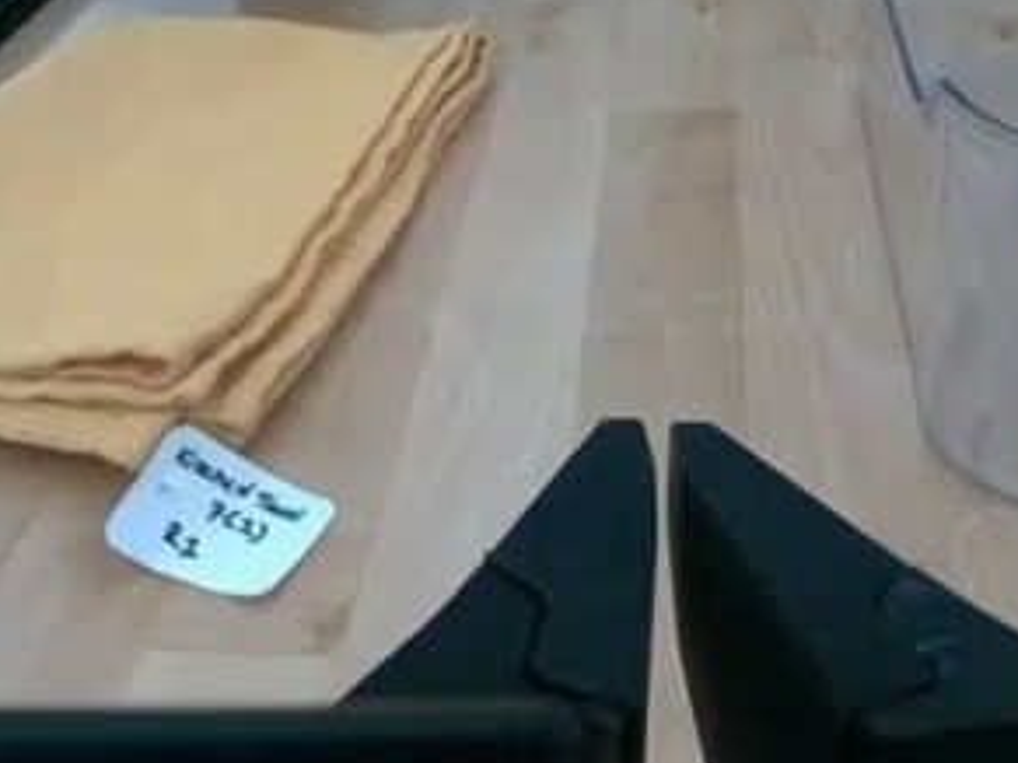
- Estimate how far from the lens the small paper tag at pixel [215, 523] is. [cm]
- 29.1 centimeters
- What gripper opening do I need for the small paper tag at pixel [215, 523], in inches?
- 1.3 inches
